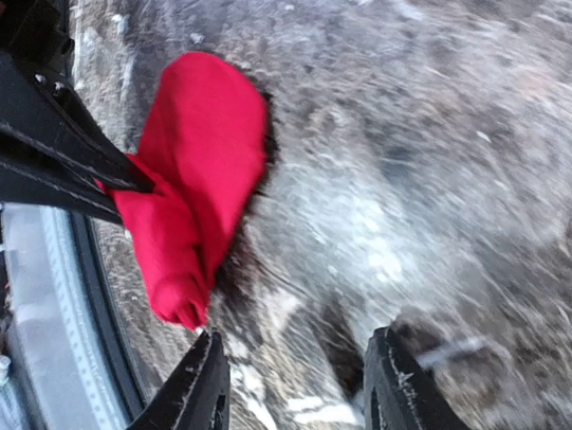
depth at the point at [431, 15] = 7.7 centimeters
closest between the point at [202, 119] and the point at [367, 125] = the point at [367, 125]
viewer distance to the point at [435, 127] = 7.9 centimeters
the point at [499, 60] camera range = 6.8 centimeters
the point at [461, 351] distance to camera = 7.6 centimeters
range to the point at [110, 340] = 21.0 centimeters
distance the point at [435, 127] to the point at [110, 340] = 22.4 centimeters
